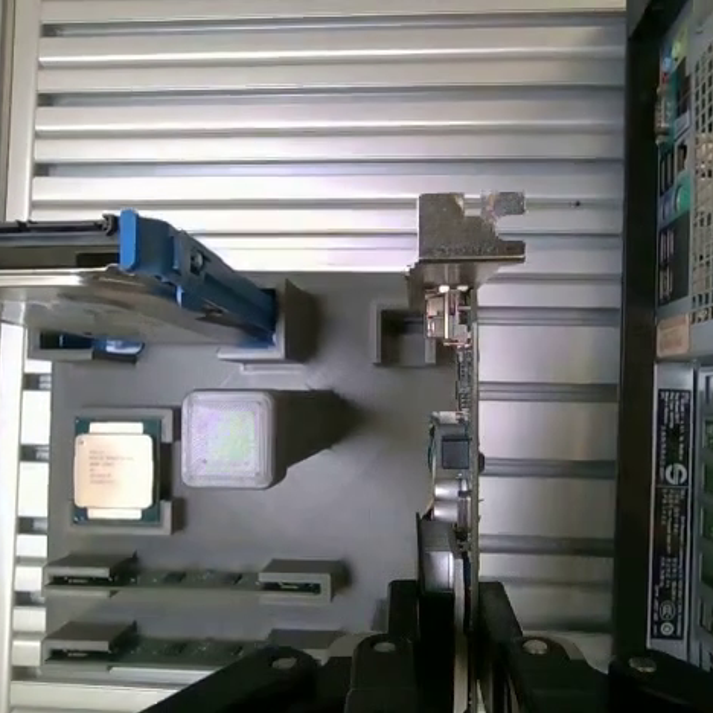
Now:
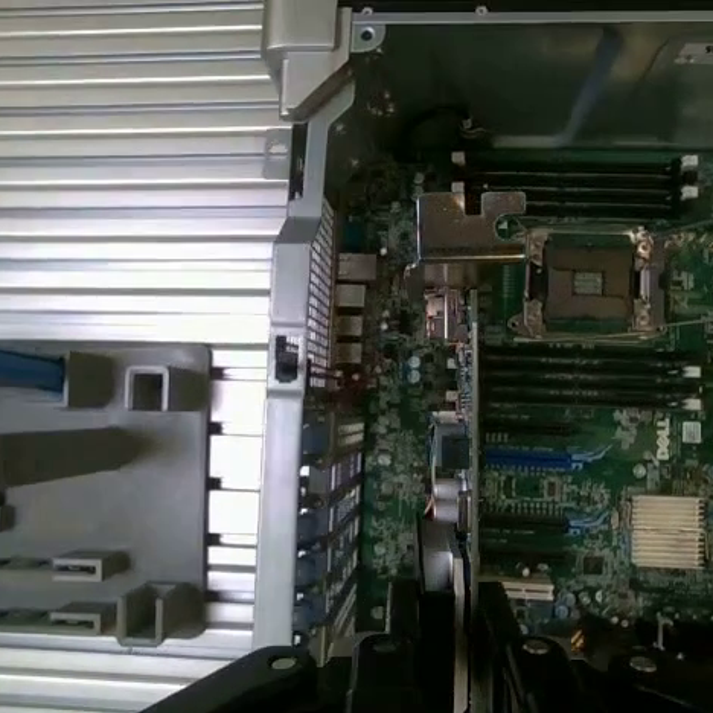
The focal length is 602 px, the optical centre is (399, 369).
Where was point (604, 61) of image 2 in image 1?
out of view
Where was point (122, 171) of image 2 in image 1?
[318, 39]
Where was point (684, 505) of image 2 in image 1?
out of view
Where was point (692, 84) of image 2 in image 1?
out of view
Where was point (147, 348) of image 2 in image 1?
[363, 281]
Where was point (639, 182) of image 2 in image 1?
out of view
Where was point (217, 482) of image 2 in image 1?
hidden
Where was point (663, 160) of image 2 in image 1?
out of view
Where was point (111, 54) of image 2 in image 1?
out of view
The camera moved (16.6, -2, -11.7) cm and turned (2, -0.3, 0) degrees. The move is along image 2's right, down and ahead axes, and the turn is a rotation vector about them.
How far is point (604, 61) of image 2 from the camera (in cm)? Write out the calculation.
Match in image 1: out of view, so can't triangulate
Depth by eye ≈ 30.0 cm
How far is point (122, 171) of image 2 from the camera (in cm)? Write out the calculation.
Match in image 1: (318, 39)
Lens distortion: small
Corrected for the turn = (318, 39) rotated by (-2, 0.3, 0) degrees = (323, 66)
Disparity in x = 323 - 122 = 201 px
Pixels from centre = 323 - 399 = -76 px
Depth = (focal length * move right - pixels from centre * move ahead) / disparity = (602 * 16.6 - (-76) * (-11.7)) / 201 = (9993.2 - 889.2) / 201 = 9104 / 201 = 45.3 cm
